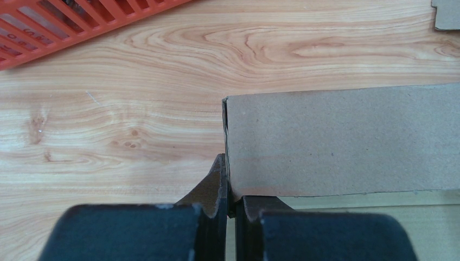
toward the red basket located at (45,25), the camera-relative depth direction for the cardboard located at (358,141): farther
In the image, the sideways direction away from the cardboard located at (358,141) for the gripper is left.
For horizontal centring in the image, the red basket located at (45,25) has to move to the right.
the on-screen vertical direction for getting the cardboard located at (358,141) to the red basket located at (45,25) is up
